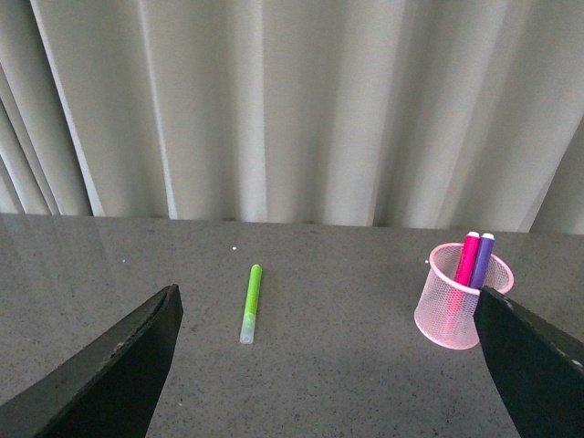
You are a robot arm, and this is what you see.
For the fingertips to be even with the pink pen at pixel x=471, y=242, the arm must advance 23.0 cm.
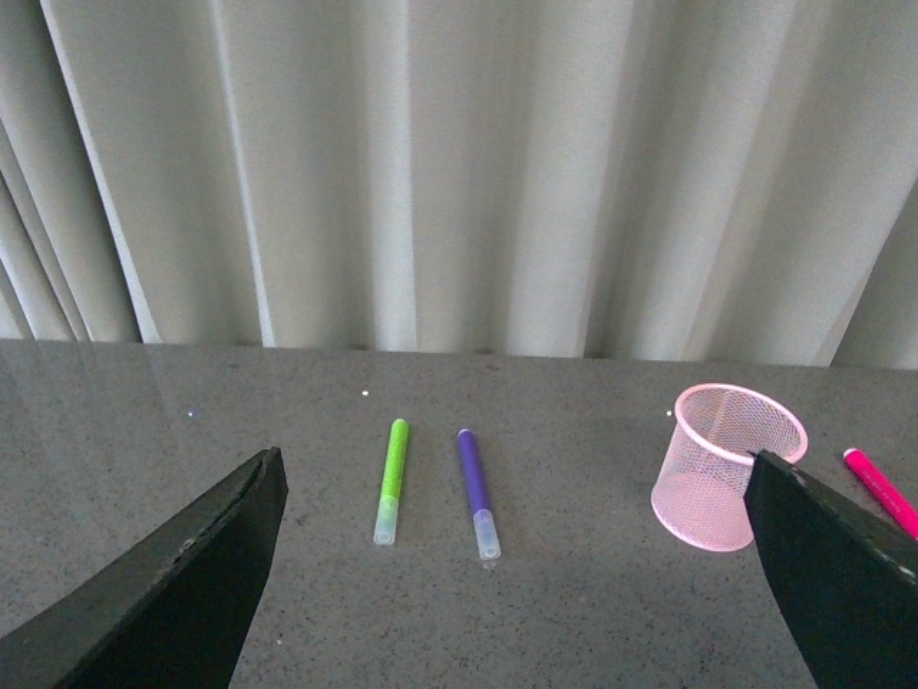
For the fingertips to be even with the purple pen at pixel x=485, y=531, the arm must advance 22.5 cm.
